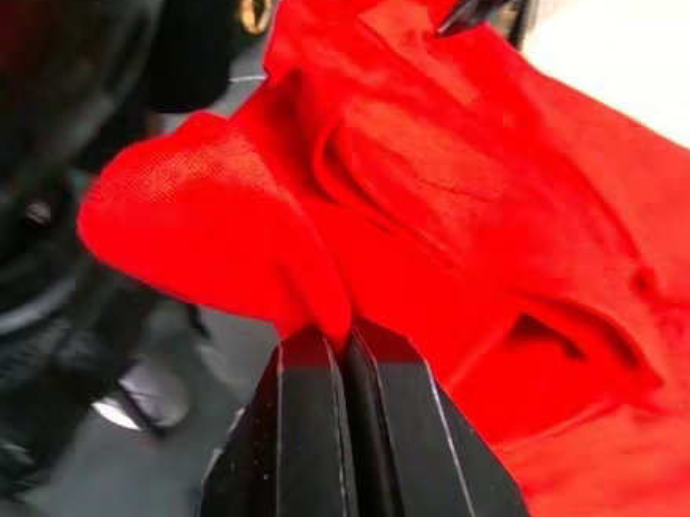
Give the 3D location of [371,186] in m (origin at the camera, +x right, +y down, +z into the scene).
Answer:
(0.005, -0.014, 0.123)

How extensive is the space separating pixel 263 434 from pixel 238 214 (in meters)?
0.04

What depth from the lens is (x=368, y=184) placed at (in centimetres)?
12.2

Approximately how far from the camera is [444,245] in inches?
4.98

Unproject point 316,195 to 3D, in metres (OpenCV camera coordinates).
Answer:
(-0.006, -0.012, 0.122)

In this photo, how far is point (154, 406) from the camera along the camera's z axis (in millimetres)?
800

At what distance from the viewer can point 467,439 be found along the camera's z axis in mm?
69

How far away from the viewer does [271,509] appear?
0.06 metres

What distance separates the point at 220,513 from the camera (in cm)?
6.1

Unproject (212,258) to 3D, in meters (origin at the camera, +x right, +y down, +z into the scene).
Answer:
(-0.020, 0.000, 0.094)

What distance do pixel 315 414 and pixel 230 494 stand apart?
1.2 cm

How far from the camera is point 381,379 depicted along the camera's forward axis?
0.07 metres

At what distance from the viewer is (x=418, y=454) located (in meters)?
0.07

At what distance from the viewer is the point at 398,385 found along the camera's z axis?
0.240 ft
